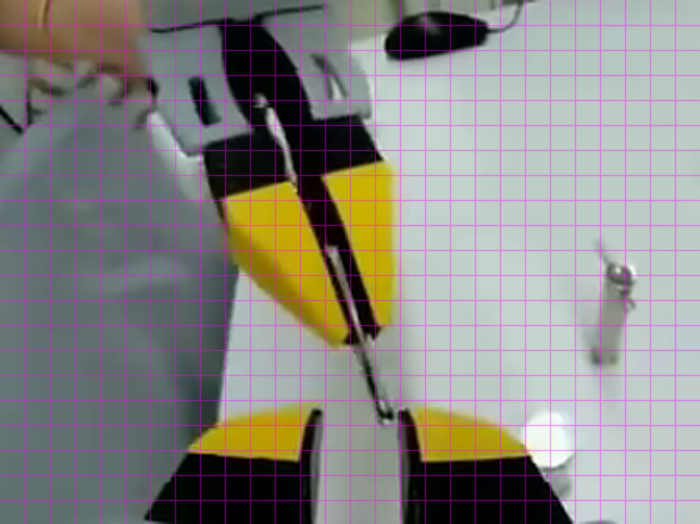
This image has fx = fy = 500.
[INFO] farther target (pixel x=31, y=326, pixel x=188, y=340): pixel x=188, y=340
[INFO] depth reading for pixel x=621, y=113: 0.331 m
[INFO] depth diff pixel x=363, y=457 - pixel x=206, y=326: -0.103 m
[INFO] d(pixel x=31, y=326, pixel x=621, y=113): 0.422 m
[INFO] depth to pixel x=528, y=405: 0.216 m
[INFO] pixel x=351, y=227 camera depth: 0.135 m
